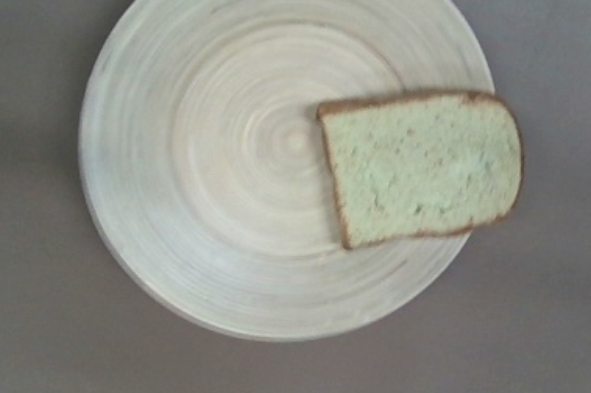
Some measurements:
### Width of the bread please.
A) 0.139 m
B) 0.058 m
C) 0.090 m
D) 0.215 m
A) 0.139 m

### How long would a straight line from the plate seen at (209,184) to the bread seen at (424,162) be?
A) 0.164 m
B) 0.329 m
A) 0.164 m

